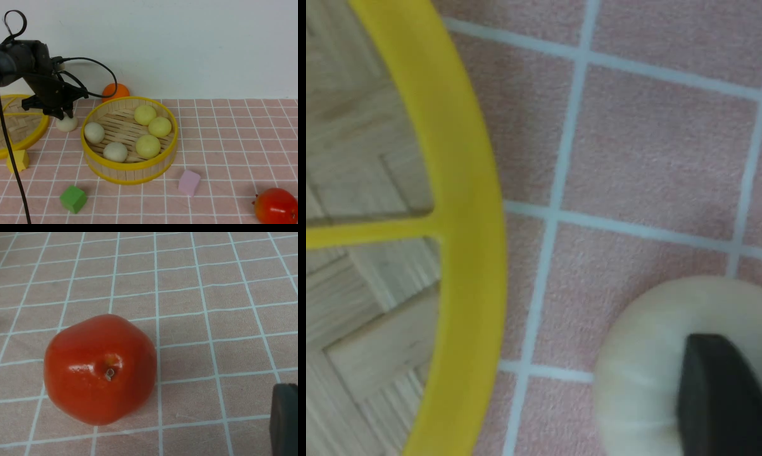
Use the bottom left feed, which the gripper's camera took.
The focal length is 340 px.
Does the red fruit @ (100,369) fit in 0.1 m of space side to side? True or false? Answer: True.
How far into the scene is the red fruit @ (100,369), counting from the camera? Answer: Approx. 0.209 m.
